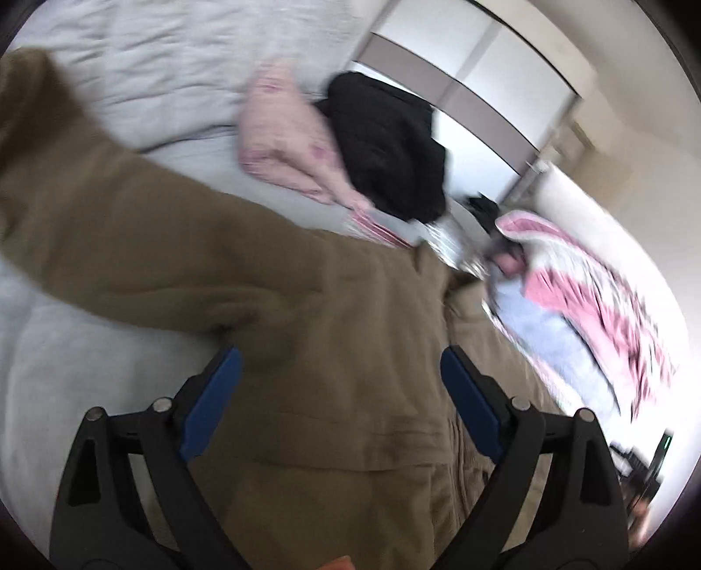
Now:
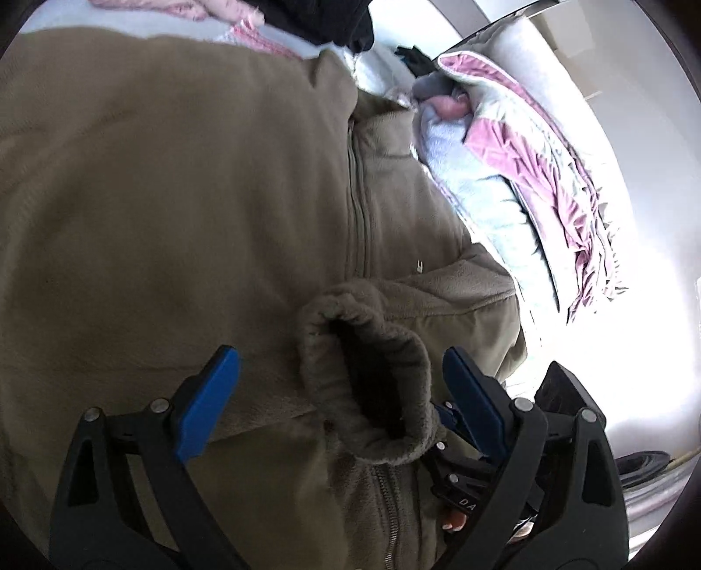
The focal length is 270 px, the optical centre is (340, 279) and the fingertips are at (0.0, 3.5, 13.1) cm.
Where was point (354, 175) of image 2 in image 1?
[447, 335]
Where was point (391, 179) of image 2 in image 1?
[471, 338]
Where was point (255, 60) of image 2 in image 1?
[384, 259]
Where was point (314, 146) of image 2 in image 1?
[423, 319]
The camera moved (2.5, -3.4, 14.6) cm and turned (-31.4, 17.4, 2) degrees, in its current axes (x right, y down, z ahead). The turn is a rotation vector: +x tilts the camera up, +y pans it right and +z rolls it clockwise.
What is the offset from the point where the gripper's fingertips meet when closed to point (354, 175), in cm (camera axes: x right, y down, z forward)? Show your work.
Same point in image 1: (447, 335)
Lens distortion: small
Without the rotation = (447, 335) rotated by (31.4, -17.4, -2) degrees = (360, 180)
Parallax in x = 360 − 354 = 6 px, too small to triangulate
Depth ≈ 22.8 cm
Right of the camera ≈ 1.2 cm
Down from the camera ≈ -9.2 cm
Offset = (right, down, depth) − fingertips = (1.2, -9.2, 22.8) − (0.0, 3.5, 13.1) = (1.2, -12.7, 9.7) cm
Is that point where the fingertips would close? no
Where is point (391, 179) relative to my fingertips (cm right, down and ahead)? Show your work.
Same point in image 1: (471, 338)
Lens distortion: too large to triangulate
Depth ≈ 27.7 cm
Right of the camera ≈ 5.5 cm
Down from the camera ≈ -10.8 cm
Offset = (right, down, depth) − fingertips = (5.5, -10.8, 27.7) − (0.0, 3.5, 13.1) = (5.5, -14.3, 14.6) cm
Is that point where the fingertips would close? no
